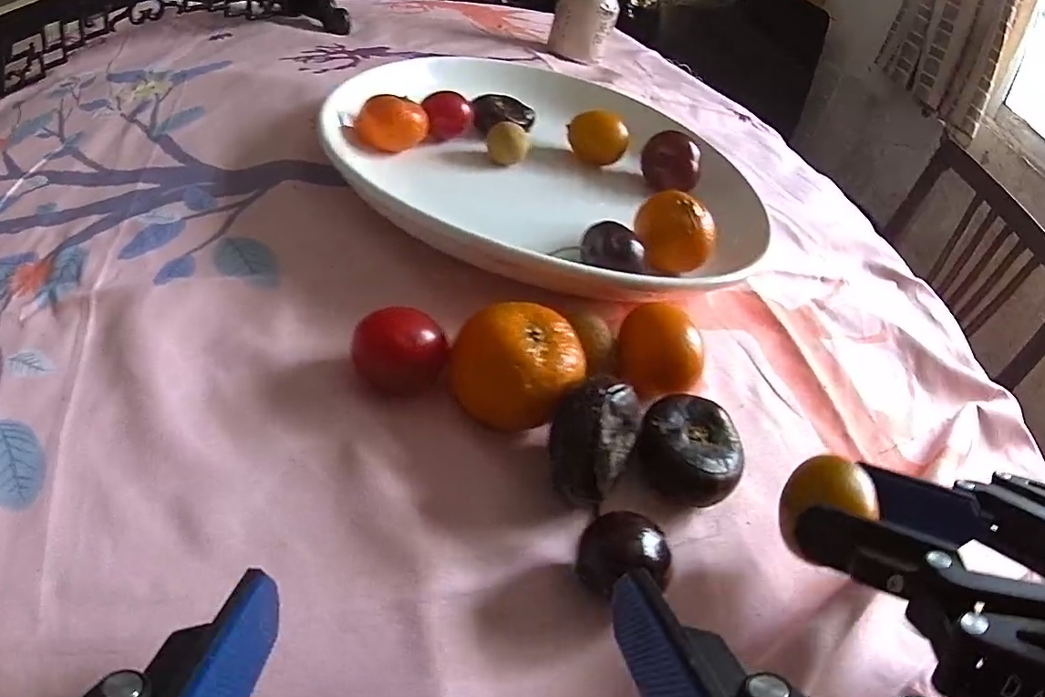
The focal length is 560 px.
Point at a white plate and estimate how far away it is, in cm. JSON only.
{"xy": [496, 217], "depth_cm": 26.1}
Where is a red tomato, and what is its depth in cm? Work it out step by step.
Location: (399, 349)
Edges: (351, 351), (448, 351)
Span in pixels = 448 − 351 = 97 px
True span ≈ 3.2 cm
Depth = focal length × true span ÷ span in pixels = 560 × 3.2 ÷ 97 = 18.5 cm
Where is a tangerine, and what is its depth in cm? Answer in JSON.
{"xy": [516, 358], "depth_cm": 17.1}
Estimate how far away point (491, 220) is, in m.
0.259
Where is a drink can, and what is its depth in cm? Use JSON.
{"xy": [587, 12], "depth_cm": 44.9}
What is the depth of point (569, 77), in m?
0.349
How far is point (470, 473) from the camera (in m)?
0.180
